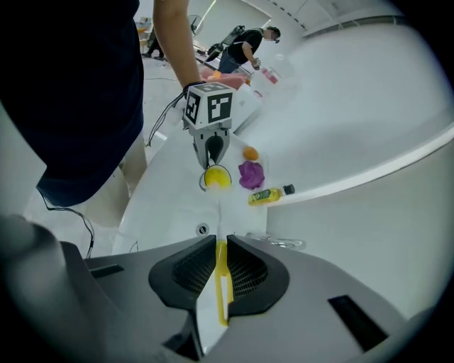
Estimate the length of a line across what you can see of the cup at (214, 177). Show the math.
Physical size ≈ 5.7 cm
Endpoints: (213, 164), (216, 186)
Size in pixels = √((216 - 213)² + (186 - 164)²) = 22 px
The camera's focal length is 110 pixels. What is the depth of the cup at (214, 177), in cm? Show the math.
Depth = focal length × physical size / size in pixels = 110 × 5.7 / 22 = 28.5 cm
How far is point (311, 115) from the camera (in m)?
0.45
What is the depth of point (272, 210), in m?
0.61
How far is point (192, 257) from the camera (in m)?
0.07
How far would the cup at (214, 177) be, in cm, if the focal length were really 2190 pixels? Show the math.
Depth = focal length × physical size / size in pixels = 2190 × 5.7 / 22 = 567.4 cm
